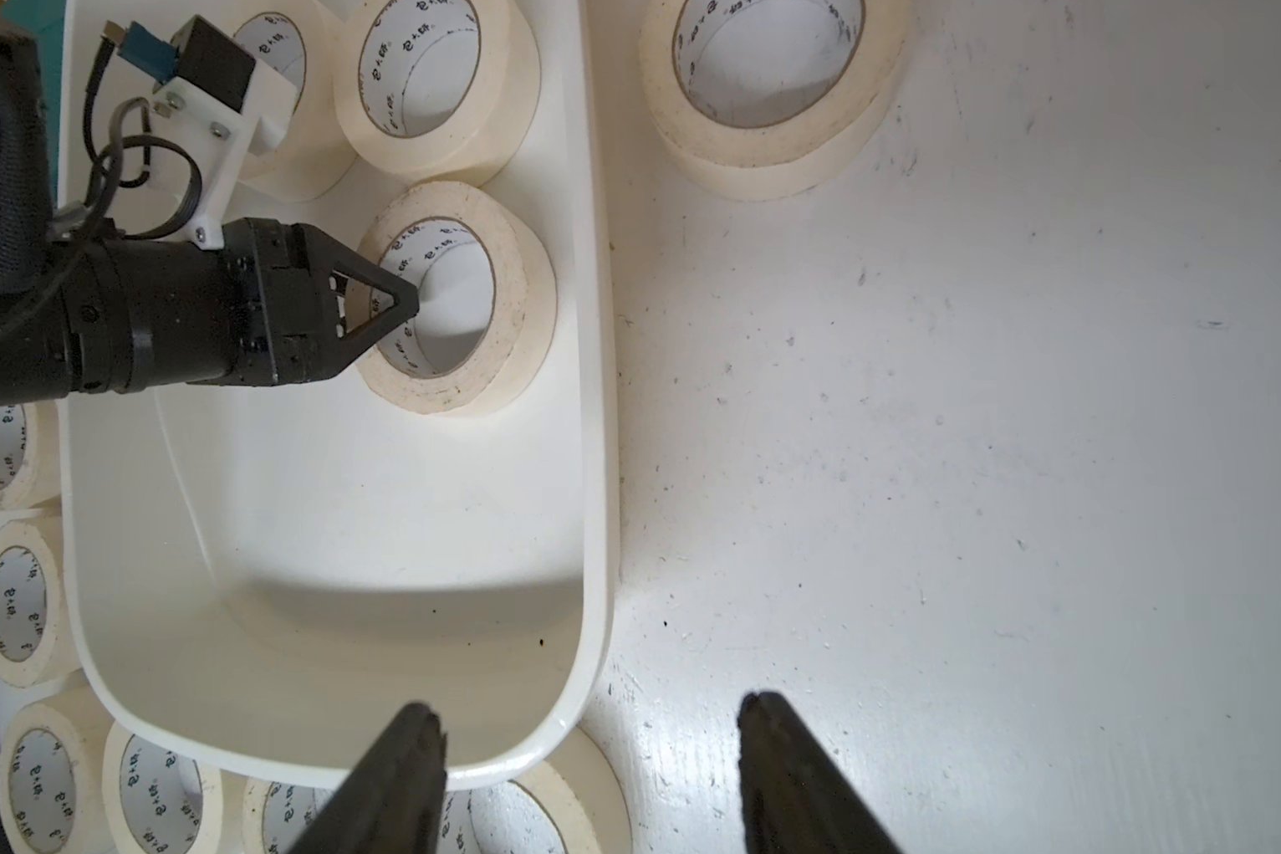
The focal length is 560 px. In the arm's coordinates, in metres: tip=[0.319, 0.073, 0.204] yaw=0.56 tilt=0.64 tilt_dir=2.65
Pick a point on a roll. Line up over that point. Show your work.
Roll: at (778, 13)
Where the gripper would land: (716, 561)
Error right in the picture: about 0.033 m
Error up in the picture: about 0.254 m
Picture right, in the arm's axes = (cos(yaw), sin(yaw)) = (cos(0.56), sin(0.56)) = (0.847, 0.531)
Picture up, in the arm's axes = (-sin(yaw), cos(yaw)) = (-0.531, 0.847)
Move = error right * picture right + error up * picture up = 0.033 * (0.847, 0.531) + 0.254 * (-0.531, 0.847) = (-0.107, 0.233) m
Target = tip + move = (0.319, 0.073) + (-0.107, 0.233) = (0.212, 0.306) m
Distance to move = sqrt((-0.107)^2 + 0.233^2) = 0.256 m
Already lined up (within 0.02 m)? 0.256 >= 0.02, so no
